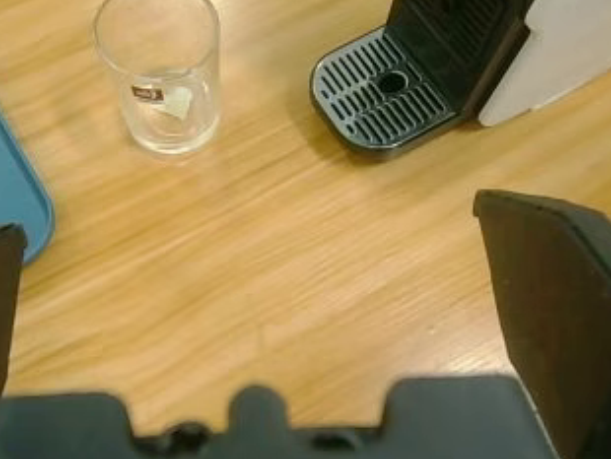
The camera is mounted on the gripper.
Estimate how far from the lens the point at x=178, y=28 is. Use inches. ~15 in
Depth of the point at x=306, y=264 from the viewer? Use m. ~0.37 m
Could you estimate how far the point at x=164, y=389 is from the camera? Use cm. ~33 cm
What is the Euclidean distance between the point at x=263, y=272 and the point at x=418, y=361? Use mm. ~109 mm
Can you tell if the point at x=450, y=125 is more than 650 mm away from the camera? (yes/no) No
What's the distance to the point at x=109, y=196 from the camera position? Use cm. ~38 cm
